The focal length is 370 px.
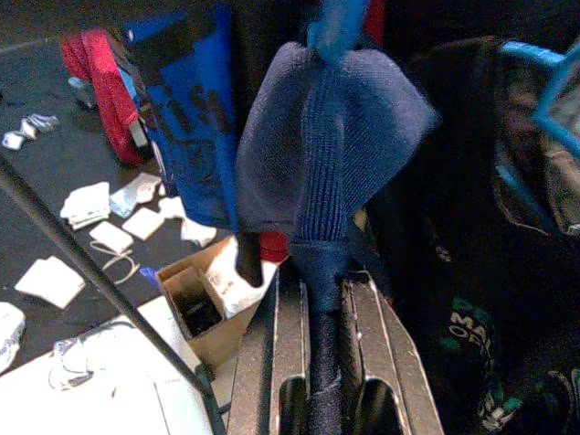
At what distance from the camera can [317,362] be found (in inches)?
3.18

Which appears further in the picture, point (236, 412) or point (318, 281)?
point (318, 281)

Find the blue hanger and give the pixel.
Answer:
(335, 20)

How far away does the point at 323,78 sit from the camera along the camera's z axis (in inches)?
3.46

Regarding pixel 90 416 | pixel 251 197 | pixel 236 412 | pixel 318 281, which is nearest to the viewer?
pixel 236 412

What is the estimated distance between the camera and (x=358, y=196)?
0.096 m

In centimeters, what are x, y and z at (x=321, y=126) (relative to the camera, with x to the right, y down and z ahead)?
(0.8, -2.2, 8.8)

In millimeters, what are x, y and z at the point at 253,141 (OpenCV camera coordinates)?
(-10, -22, 105)

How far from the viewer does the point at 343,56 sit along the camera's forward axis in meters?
0.086

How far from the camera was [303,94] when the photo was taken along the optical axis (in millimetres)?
91

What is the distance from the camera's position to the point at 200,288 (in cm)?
98.8

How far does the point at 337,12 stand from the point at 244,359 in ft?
0.253

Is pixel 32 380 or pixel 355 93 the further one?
pixel 32 380

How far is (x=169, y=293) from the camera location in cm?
93.8

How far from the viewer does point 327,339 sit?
0.084 metres

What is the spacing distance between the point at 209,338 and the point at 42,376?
455 mm

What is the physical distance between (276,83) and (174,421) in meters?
0.958

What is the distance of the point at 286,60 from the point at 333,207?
0.038 meters

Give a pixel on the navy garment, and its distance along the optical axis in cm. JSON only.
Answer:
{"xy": [321, 153], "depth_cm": 8.9}
